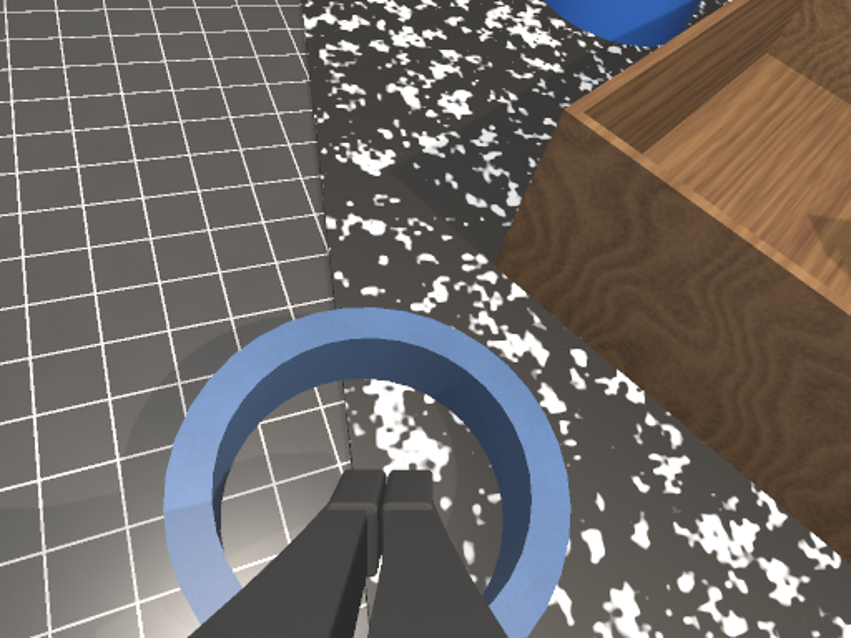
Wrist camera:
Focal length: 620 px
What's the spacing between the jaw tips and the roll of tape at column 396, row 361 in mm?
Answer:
47 mm in a straight line.
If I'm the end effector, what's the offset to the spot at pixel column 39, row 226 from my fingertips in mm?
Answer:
Travel 116 mm left, 68 mm up and 60 mm forward.
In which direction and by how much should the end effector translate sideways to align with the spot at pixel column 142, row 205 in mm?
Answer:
Close to 89 mm left.
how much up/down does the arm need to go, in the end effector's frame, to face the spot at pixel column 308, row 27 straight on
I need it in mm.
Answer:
Offset is 166 mm up.
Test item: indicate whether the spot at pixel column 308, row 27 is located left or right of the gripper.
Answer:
Left, as far as I can tell.
